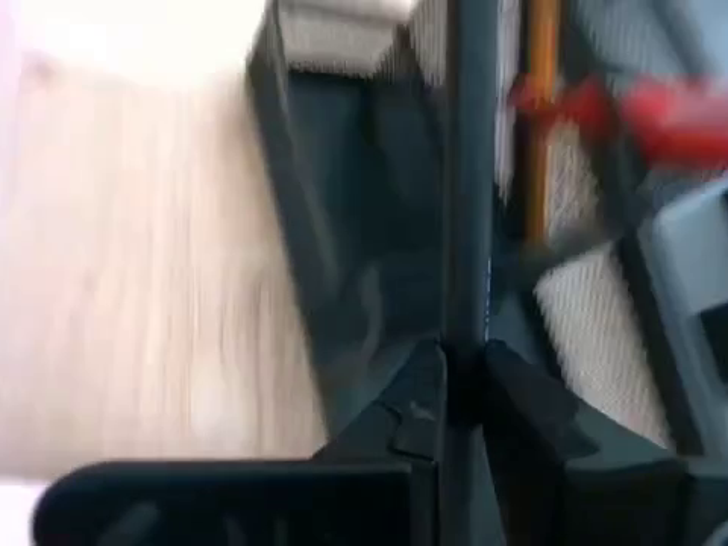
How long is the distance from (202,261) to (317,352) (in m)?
0.046

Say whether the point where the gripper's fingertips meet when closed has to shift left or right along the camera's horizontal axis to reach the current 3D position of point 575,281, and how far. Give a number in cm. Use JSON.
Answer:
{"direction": "right", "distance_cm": 8.0}

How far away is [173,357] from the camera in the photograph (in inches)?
5.73

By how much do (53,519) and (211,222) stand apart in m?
0.133

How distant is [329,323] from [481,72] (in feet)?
0.325

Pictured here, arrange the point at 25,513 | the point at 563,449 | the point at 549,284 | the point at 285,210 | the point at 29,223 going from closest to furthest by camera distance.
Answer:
the point at 563,449 → the point at 25,513 → the point at 29,223 → the point at 285,210 → the point at 549,284

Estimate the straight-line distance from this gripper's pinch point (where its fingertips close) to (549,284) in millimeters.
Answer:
126

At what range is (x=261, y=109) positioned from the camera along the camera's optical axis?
184 mm

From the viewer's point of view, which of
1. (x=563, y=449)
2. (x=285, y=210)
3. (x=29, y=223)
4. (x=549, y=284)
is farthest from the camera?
(x=549, y=284)

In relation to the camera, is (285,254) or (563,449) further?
(285,254)

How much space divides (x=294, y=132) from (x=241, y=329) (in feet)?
0.223

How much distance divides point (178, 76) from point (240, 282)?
7.9cm

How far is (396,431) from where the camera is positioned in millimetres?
64

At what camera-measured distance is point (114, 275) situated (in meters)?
0.147

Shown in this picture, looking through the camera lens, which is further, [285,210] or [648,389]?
[648,389]

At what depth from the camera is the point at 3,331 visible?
132 mm

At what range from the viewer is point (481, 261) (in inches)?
3.53

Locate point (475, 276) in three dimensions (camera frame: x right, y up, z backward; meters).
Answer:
(0.021, -0.001, -0.090)

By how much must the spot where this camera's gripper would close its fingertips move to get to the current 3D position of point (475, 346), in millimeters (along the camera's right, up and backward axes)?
(0, 5, 13)

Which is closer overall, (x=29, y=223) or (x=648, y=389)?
(x=29, y=223)

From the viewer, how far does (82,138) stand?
0.157 meters

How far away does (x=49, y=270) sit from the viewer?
0.462 ft

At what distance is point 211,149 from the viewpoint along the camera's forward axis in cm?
17.4

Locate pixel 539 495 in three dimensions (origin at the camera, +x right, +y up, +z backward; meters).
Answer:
(0.023, -0.030, -0.063)

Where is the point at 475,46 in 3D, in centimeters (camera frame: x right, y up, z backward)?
(1.8, 3.7, -7.9)

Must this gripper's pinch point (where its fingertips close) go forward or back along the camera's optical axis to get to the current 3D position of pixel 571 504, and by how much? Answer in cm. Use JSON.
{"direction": "back", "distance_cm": 5.4}

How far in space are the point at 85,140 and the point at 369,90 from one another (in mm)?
104
